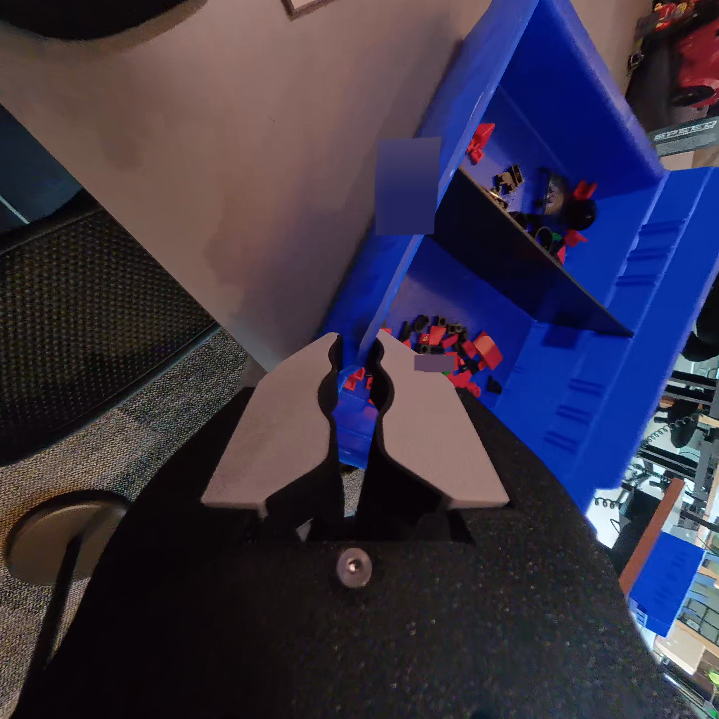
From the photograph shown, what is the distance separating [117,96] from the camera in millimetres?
128

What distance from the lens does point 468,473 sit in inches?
2.71

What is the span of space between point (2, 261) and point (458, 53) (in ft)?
0.99

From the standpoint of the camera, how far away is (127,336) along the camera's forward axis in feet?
0.59

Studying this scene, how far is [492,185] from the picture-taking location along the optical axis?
0.793 ft

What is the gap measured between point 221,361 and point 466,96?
0.84 meters

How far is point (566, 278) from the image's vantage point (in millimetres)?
200

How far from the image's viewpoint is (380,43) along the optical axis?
0.18 m

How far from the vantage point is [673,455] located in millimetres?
2964

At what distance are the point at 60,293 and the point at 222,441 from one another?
6.21 inches

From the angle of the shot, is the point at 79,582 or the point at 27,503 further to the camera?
the point at 79,582

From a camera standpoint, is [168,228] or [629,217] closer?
[168,228]

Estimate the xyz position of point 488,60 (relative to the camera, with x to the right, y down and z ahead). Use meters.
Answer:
(0.060, -0.139, 0.140)

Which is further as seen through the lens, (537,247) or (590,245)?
(590,245)

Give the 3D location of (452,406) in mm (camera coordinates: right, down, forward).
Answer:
(27, 13, 87)

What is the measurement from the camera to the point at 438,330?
0.791 feet

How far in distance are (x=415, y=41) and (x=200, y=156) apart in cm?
16.0

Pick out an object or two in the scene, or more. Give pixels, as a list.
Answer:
- blue bin (436, 128)
